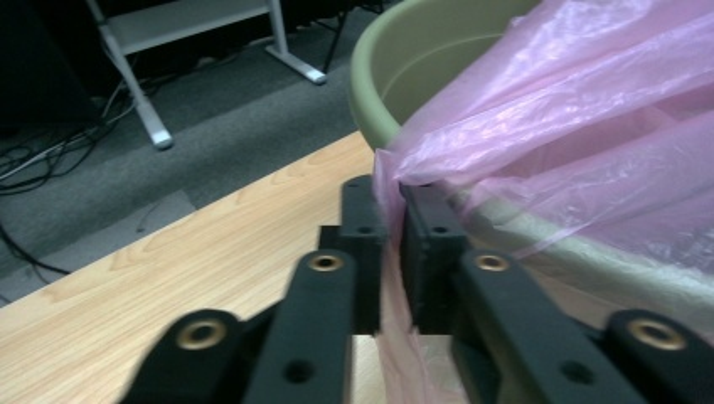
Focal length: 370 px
front-most of the spot at pixel (255, 44), the spot at pixel (223, 253) ... the spot at pixel (223, 253)
the spot at pixel (293, 180) camera distance ... 39 cm
the spot at pixel (127, 177) depth from viewpoint ... 137 cm
